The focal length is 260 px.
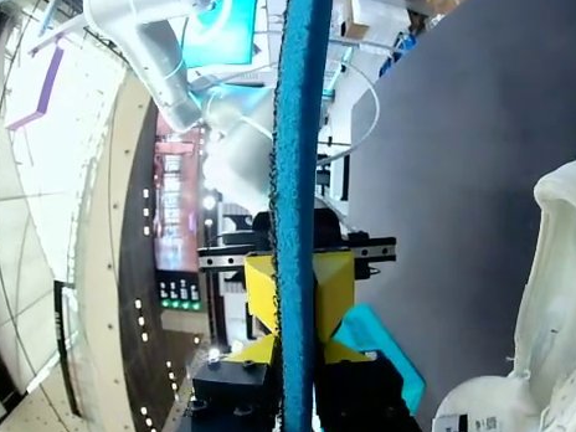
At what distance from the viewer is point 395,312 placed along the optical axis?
51.3cm

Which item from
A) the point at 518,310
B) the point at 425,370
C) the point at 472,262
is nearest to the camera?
the point at 518,310

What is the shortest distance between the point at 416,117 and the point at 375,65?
2.461m

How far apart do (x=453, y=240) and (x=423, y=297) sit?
0.129 metres

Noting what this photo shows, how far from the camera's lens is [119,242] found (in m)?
4.925

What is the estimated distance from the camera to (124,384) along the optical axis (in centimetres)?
419.2

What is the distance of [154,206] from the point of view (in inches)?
233.56

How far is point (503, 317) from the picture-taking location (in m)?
0.212

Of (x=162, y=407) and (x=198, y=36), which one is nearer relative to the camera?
(x=198, y=36)

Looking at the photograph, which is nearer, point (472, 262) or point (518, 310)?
point (518, 310)

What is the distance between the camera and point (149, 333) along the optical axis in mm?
5570

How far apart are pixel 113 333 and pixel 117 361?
26.20 inches

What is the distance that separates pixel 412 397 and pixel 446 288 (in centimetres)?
20.8

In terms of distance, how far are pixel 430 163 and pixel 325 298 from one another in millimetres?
422

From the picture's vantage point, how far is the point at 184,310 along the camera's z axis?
6.095 metres

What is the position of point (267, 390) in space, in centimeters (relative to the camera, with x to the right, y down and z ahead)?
(-0.7, 5.1, 6.5)

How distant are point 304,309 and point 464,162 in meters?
0.367

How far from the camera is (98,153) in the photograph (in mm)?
4542

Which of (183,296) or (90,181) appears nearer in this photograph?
(90,181)

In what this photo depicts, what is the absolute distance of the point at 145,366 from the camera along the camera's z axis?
5.128 m

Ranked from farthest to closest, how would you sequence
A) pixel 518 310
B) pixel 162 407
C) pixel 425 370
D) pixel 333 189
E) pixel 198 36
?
1. pixel 162 407
2. pixel 333 189
3. pixel 198 36
4. pixel 425 370
5. pixel 518 310

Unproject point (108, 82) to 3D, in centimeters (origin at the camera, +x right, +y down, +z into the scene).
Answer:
(-394.1, -300.2, 421.8)

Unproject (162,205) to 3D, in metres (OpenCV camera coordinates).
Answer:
(-3.097, -0.298, 5.942)
